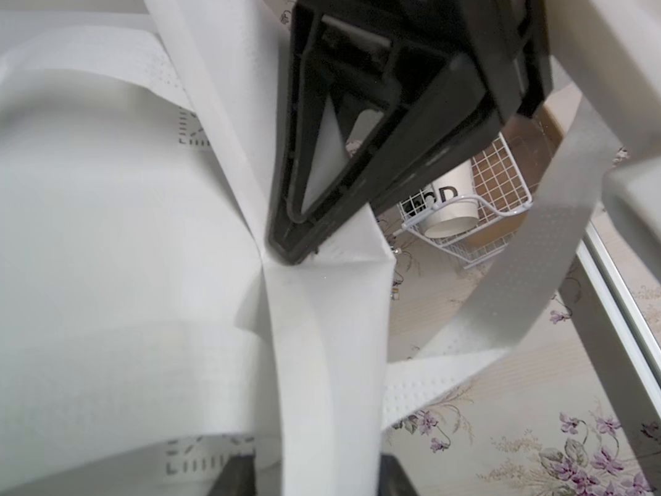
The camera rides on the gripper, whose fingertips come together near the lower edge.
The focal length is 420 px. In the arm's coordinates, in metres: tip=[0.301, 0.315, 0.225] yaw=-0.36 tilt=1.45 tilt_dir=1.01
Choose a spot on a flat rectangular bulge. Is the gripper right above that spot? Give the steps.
Flat rectangular bulge: at (68, 231)
Spot straight below the gripper: (308, 477)
Error right in the image ≈ -0.055 m
Error up in the image ≈ 0.061 m
Image right, in the arm's axes = (cos(yaw), sin(yaw)) = (cos(-0.36), sin(-0.36)) = (0.936, -0.352)
Image up, in the arm's axes = (-sin(yaw), cos(yaw)) = (0.352, 0.936)
Move = error right × image right + error up × image up = -0.055 × (0.936, -0.352) + 0.061 × (0.352, 0.936) = (-0.030, 0.076) m
New position = tip + move = (0.301, 0.315) + (-0.030, 0.076) = (0.271, 0.391) m
Distance to move = √((-0.030)² + 0.076²) = 0.082 m
Lined up (within 0.02 m)? 0.082 ≥ 0.02, so no
